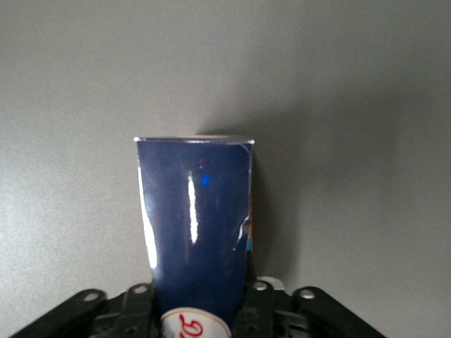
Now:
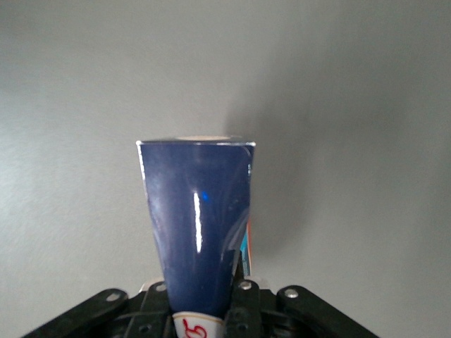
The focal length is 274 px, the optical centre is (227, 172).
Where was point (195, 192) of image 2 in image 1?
moved
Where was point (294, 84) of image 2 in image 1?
[273, 39]
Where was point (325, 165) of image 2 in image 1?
[338, 139]
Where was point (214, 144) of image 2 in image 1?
moved
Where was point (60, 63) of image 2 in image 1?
out of view
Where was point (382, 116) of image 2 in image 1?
[405, 54]
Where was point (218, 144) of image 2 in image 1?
moved
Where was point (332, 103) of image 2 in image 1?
[330, 52]
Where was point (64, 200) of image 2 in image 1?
[22, 249]
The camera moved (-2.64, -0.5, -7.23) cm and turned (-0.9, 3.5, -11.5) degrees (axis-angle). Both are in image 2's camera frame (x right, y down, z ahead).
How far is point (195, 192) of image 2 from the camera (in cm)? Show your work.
Same point in image 1: it moved, so can't triangulate
Depth ≈ 9.8 cm
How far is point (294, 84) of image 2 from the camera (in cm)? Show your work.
Same point in image 1: (273, 39)
Lens distortion: small
With the camera's turn undone = (273, 39) rotated by (0.9, -3.5, 11.5) degrees = (282, 45)
Shift in y = 45 - 84 = -39 px
Pixels from centre = 45 - 172 = -127 px
Depth = (focal length * move down - pixels from centre * move ahead) / shift = (274 * (-0.5) - (-127) * (-7.23)) / (-39) = (-137 - 918.21) / (-39) = -1055.21 / (-39) = 27.1 cm
